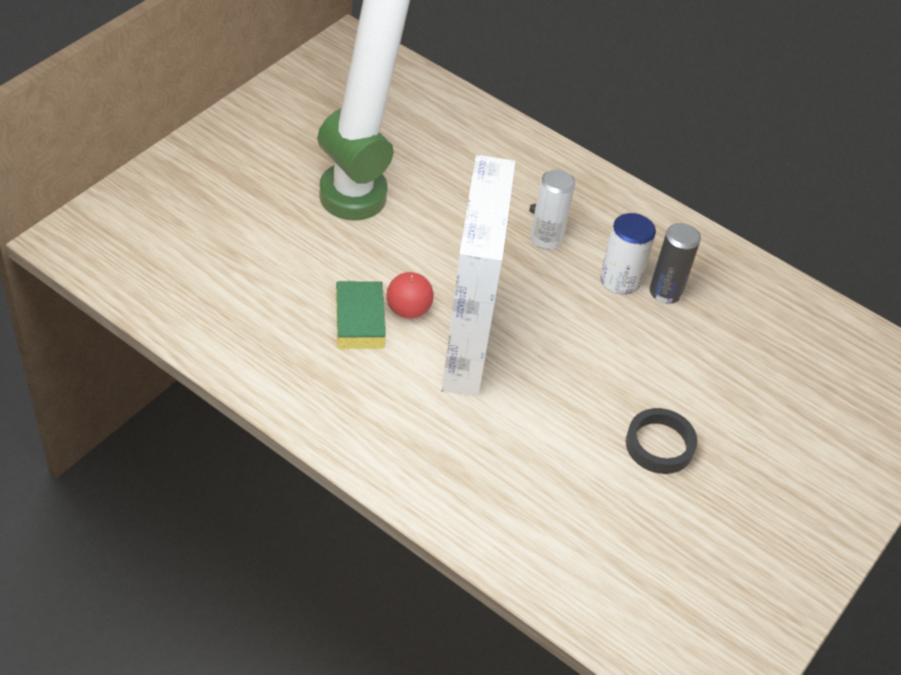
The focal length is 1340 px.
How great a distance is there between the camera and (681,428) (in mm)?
1924

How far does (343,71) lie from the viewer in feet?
7.835

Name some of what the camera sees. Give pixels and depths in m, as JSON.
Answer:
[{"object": "can", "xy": [552, 209], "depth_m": 2.075}]

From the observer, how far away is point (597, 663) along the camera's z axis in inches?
66.61

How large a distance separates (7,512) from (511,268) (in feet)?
3.510

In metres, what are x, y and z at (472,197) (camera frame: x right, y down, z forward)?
(0.029, -0.187, 1.790)

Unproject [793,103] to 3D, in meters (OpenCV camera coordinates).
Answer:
(0.880, -0.601, 3.444)

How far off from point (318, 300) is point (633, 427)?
0.513 m

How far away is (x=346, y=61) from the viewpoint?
240.7 centimetres

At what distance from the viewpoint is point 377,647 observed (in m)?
2.366

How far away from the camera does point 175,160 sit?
7.234 feet

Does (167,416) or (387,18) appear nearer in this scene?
(387,18)

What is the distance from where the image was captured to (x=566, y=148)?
231.0cm

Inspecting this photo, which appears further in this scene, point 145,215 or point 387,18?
point 145,215

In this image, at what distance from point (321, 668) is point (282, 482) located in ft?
1.295

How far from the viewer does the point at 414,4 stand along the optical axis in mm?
3570

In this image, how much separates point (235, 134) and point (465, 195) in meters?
0.405

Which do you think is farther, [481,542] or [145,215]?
[145,215]
